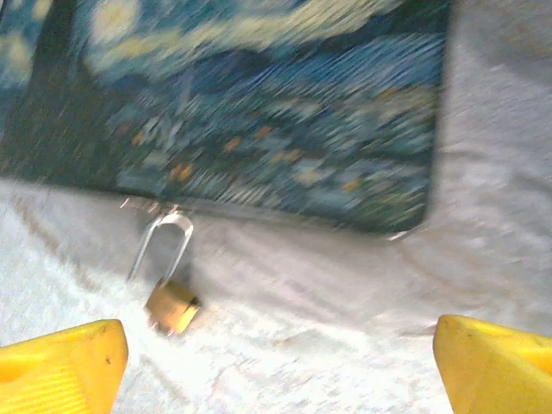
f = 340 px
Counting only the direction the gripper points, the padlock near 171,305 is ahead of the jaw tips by 9 cm.
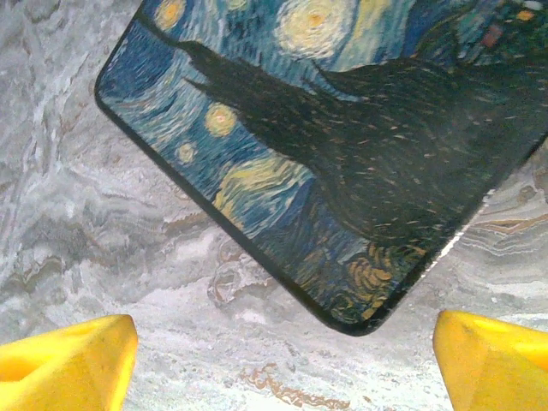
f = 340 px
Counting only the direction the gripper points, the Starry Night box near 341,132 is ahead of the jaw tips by 5 cm.
